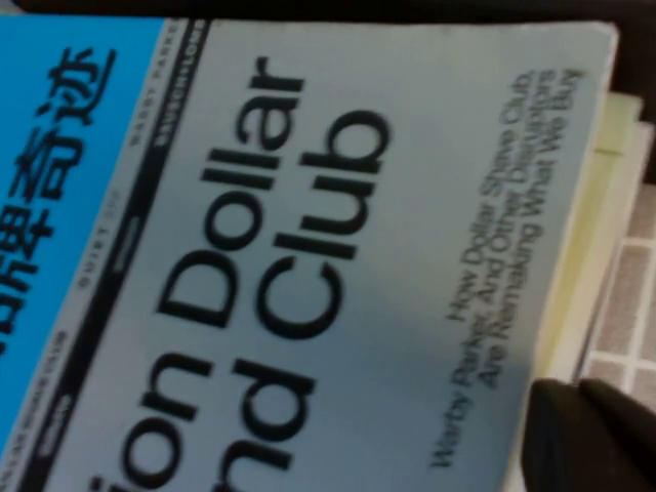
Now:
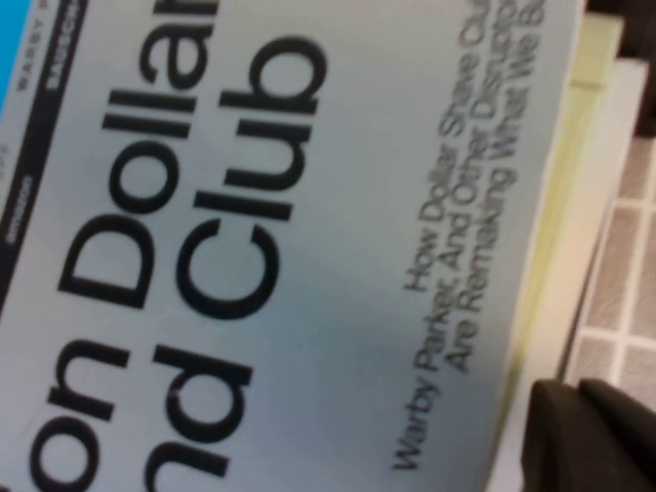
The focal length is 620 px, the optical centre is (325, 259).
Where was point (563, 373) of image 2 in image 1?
hidden
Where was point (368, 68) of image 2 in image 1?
[411, 126]
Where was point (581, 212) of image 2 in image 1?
[592, 248]
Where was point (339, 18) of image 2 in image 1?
[388, 86]
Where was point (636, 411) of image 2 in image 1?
on the gripper
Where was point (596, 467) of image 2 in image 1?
on the gripper
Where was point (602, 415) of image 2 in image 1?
on the gripper
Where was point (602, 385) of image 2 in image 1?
on the gripper
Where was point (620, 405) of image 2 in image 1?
on the gripper
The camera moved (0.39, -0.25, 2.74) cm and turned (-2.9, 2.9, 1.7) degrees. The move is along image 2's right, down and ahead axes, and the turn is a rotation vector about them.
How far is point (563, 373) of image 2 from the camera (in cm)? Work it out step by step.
Match in image 1: hidden, so can't triangulate
Depth ≈ 15.0 cm
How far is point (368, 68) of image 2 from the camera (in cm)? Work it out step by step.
Match in image 1: (411, 126)
Lens distortion: small
With the camera's turn undone = (411, 126) rotated by (2.9, -2.9, -1.7) degrees = (376, 92)
Parallax in y = 92 − 68 = 24 px
Pixels from centre = 92 − 259 = -167 px
Depth = (focal length × move down − pixels from centre × move ahead) / parallax = (620 × (-0.25) − (-167) × 2.74) / 24 = (-155 − (-457.58)) / 24 = 302.58 / 24 = 12.6 cm
